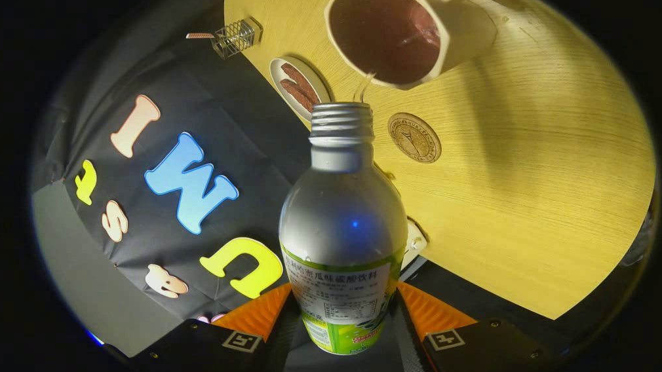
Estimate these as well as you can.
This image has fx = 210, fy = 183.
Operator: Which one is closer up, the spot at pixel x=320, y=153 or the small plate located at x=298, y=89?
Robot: the spot at pixel x=320, y=153
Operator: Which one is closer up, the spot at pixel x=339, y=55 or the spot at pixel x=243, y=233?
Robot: the spot at pixel x=339, y=55
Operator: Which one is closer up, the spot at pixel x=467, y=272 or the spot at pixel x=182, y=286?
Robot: the spot at pixel x=467, y=272
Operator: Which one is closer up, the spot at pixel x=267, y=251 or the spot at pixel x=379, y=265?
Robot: the spot at pixel x=379, y=265
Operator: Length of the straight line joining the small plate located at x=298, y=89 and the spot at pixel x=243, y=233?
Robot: 607 mm
